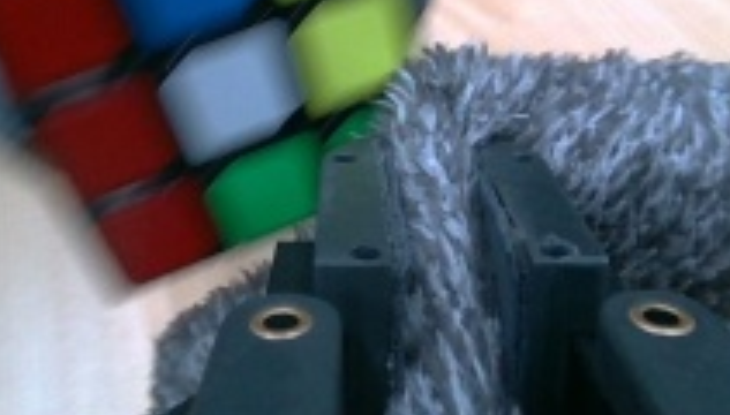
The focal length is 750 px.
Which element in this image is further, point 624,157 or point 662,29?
point 662,29

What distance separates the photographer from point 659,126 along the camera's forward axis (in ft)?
0.29

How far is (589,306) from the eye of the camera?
7.5cm

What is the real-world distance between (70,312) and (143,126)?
14.0cm

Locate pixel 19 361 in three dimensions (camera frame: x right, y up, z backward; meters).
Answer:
(-0.100, -0.044, -0.221)

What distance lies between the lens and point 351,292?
0.07 metres

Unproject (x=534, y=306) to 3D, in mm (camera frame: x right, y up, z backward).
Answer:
(17, -10, -75)

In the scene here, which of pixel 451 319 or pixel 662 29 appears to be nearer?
pixel 451 319

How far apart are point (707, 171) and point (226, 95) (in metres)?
0.07

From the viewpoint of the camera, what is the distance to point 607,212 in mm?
90

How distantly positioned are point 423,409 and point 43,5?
0.228 ft

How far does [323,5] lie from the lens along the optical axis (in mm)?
113

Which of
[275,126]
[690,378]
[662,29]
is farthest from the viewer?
[662,29]

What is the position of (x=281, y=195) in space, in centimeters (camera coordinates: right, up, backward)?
(-1.4, 0.2, -12.5)

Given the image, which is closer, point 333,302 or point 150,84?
point 333,302

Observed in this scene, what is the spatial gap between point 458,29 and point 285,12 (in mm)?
220

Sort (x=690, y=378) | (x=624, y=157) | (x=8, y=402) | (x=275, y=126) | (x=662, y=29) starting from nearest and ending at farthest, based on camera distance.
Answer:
1. (x=690, y=378)
2. (x=624, y=157)
3. (x=275, y=126)
4. (x=8, y=402)
5. (x=662, y=29)

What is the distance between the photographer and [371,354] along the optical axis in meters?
0.08

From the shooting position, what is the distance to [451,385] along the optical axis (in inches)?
3.10

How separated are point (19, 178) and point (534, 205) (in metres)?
0.23

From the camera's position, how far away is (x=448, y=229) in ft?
0.29

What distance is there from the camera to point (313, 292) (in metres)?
0.08
